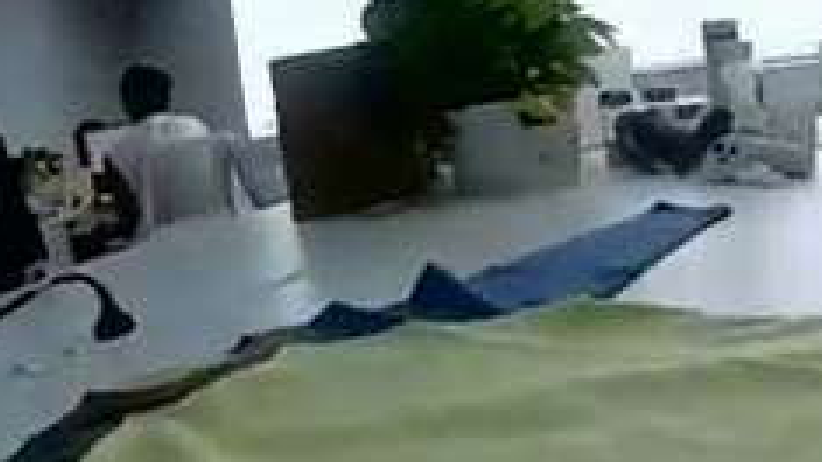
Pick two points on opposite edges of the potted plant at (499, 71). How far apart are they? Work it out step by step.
Actual size ~ 31.0 cm
Edges: (383, 71), (589, 71)
Size in the image = 589 - 383 = 206 px
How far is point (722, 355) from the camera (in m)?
0.336
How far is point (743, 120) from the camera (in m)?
1.005
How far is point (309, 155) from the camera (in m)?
1.090
